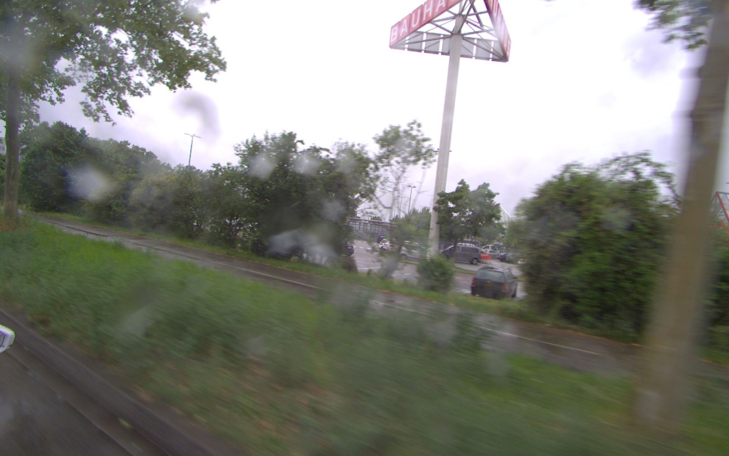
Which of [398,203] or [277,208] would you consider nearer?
[398,203]

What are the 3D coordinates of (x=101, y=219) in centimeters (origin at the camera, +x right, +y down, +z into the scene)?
(-1599, -107, 2264)

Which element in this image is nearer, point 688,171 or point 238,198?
point 688,171

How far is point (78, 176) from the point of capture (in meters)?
27.7

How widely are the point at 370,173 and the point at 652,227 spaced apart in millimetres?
7550

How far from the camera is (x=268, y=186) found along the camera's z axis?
1452 centimetres

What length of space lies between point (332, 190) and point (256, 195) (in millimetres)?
3245

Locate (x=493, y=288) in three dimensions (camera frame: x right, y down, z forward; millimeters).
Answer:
(5493, 2100, 16215)

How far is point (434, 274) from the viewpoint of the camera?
11.7 metres

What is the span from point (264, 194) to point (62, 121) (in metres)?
23.0

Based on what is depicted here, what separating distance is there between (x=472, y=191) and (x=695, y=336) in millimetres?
29020

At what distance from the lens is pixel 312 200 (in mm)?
13541

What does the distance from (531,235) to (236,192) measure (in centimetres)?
1111

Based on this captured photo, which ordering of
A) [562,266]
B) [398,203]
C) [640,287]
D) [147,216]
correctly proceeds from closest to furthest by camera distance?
[640,287]
[562,266]
[398,203]
[147,216]

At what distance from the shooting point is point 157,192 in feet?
63.6

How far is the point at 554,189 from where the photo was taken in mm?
9159

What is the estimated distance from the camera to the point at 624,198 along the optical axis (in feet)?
28.2

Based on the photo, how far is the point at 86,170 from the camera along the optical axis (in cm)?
2821

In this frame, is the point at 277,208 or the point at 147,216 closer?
the point at 277,208

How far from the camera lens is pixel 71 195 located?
27.4 meters

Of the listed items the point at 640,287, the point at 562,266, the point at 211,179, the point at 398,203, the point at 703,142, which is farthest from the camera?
the point at 211,179

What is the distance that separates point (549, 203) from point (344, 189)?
355 inches

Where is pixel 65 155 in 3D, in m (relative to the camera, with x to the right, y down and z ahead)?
(-22.36, -5.88, 27.84)
